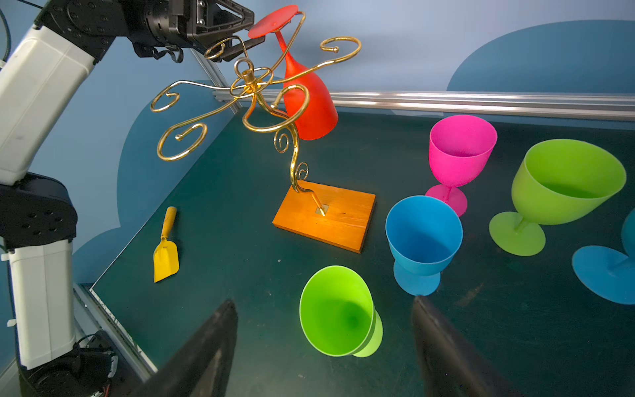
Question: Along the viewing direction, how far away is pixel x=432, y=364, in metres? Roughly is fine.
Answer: 0.08 metres.

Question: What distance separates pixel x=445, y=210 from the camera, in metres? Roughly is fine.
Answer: 0.29 metres.

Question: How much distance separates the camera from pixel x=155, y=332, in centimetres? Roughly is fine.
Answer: 49 centimetres.

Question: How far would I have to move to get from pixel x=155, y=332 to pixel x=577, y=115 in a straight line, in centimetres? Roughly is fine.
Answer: 92 centimetres.

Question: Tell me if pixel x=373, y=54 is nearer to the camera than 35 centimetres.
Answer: No.

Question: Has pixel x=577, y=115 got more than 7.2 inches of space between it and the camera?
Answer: Yes.

